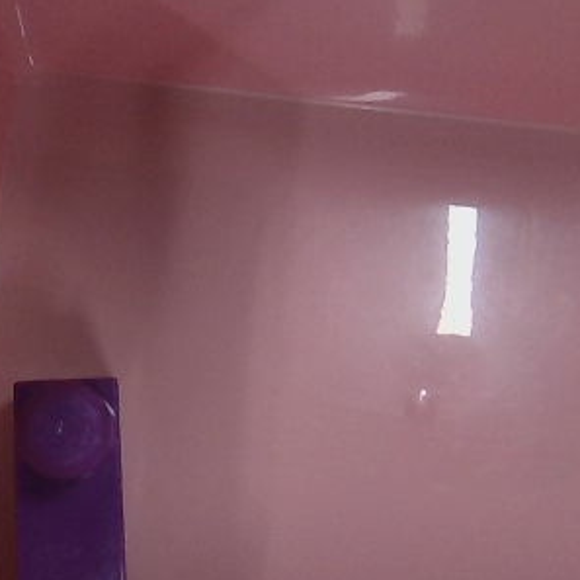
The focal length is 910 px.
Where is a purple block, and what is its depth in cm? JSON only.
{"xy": [69, 479], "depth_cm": 26.7}
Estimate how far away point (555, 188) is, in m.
0.326
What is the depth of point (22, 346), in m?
0.300
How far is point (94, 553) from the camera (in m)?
0.266
